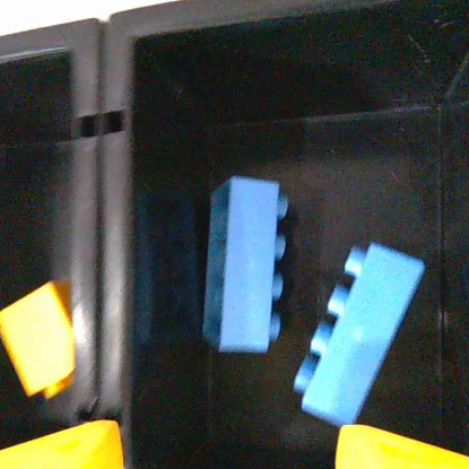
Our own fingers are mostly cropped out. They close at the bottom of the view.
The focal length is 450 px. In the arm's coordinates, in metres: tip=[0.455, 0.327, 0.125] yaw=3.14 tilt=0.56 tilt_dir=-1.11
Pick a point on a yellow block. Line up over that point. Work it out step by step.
Yellow block: at (35, 324)
Going straight down, the gripper lands at: (295, 374)
Offset right in the picture ≈ -0.107 m
Offset up in the picture ≈ 0.021 m
Picture right, in the arm's axes = (cos(yaw), sin(yaw)) = (cos(3.14), sin(3.14)) = (-1.000, 0.002)
Picture up, in the arm's axes = (-sin(yaw), cos(yaw)) = (-0.002, -1.000)
Move = offset right × picture right + offset up × picture up = -0.107 × (-1.000, 0.002) + 0.021 × (-0.002, -1.000) = (0.107, -0.021) m
Goal = tip + move = (0.455, 0.327) + (0.107, -0.021) = (0.562, 0.306) m
Length of the move = √(0.107² + (-0.021)²) = 0.109 m
Lined up already (within 0.02 m)? 0.109 ≥ 0.02, so no
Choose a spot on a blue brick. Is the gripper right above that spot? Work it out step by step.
Blue brick: at (348, 349)
Going straight down, the gripper lands at: (295, 374)
Offset right in the picture ≈ 0.023 m
Offset up in the picture ≈ 0.014 m
Picture right, in the arm's axes = (cos(yaw), sin(yaw)) = (cos(3.14), sin(3.14)) = (-1.000, 0.002)
Picture up, in the arm's axes = (-sin(yaw), cos(yaw)) = (-0.002, -1.000)
Move = offset right × picture right + offset up × picture up = 0.023 × (-1.000, 0.002) + 0.014 × (-0.002, -1.000) = (-0.023, -0.014) m
Goal = tip + move = (0.455, 0.327) + (-0.023, -0.014) = (0.432, 0.313) m
Length of the move = √((-0.023)² + (-0.014)²) = 0.027 m
Lined up (within 0.02 m)? 0.027 ≥ 0.02, so no
